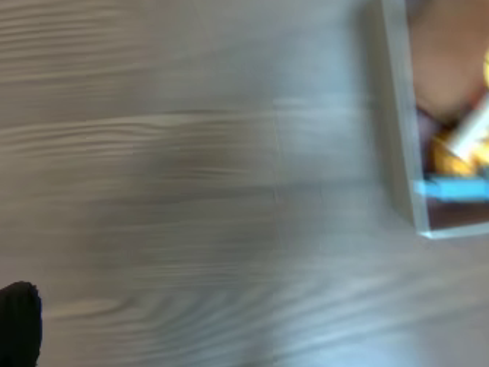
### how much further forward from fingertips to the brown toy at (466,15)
10.7 inches in the pointing direction.

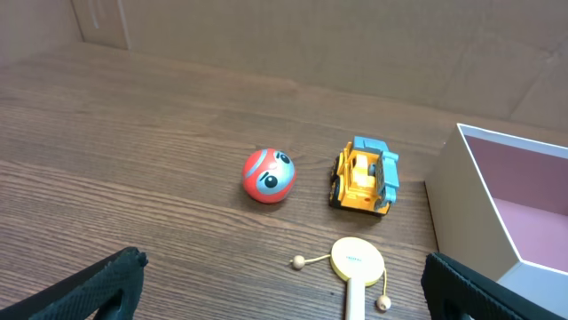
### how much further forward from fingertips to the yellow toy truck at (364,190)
7.0 inches in the pointing direction.

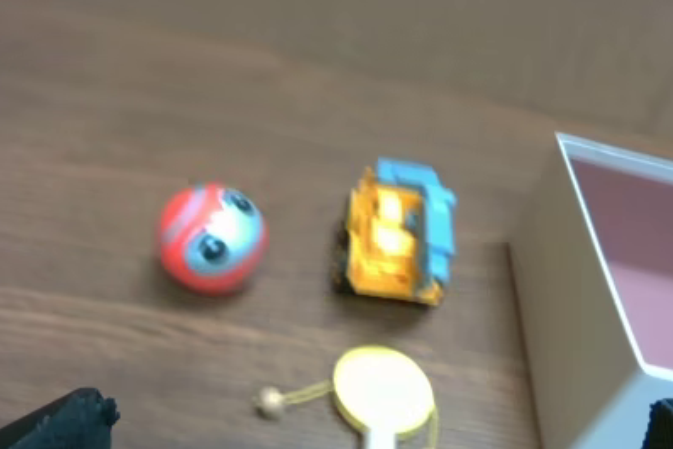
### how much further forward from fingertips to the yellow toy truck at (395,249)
7.5 inches in the pointing direction.

